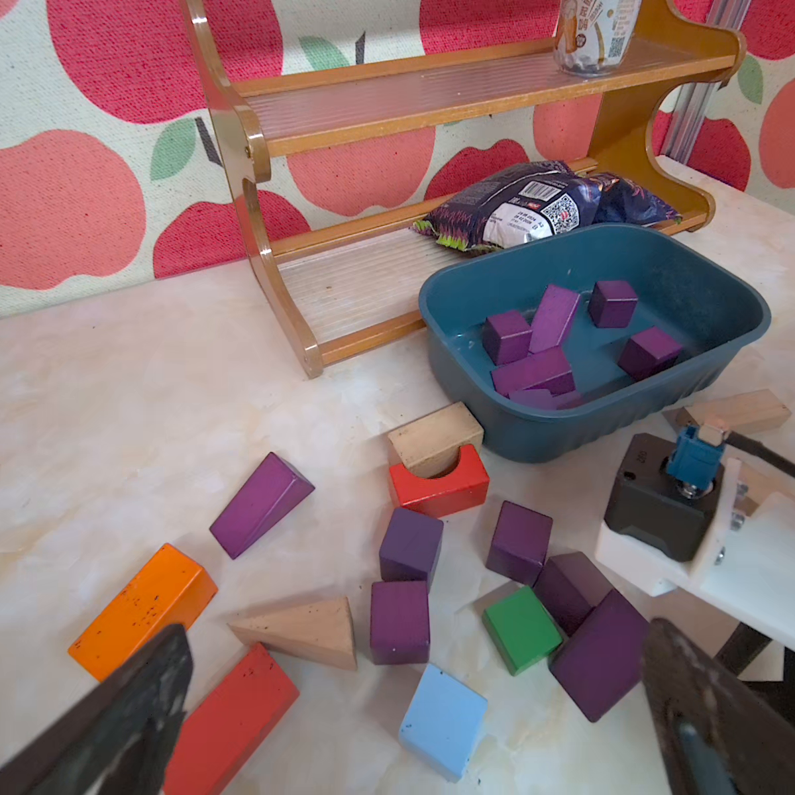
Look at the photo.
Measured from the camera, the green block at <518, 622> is 23.2cm away.
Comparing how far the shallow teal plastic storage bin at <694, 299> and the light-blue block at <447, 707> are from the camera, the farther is the shallow teal plastic storage bin.
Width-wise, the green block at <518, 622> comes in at 3.1cm.
